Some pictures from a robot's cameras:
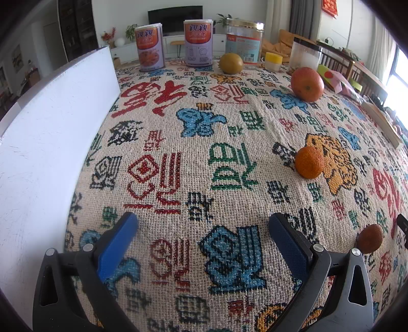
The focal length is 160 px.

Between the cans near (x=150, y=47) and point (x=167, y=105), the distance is 20.5cm.
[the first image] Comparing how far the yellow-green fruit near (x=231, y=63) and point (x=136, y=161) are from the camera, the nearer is point (x=136, y=161).
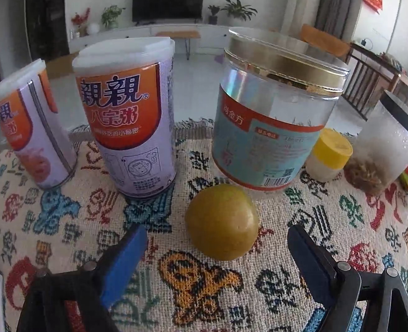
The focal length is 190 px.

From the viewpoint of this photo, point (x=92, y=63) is 8.1cm away.
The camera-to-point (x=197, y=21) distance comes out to 192.3cm.
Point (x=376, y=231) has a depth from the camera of 14.4cm.
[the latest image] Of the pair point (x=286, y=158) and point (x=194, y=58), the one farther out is point (x=194, y=58).
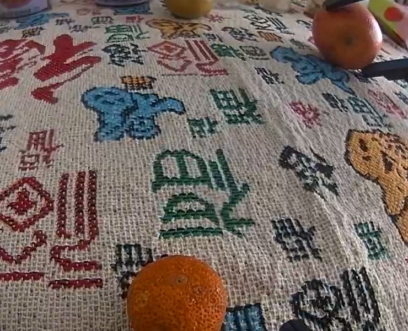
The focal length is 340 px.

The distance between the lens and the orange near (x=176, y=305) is 9.3cm.
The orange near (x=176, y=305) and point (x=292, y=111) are 16.8cm apart.
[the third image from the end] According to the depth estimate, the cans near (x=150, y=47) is 26.4cm from the camera.
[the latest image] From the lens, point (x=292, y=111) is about 22.5cm away.
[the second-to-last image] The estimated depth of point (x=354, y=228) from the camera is 14.9cm.
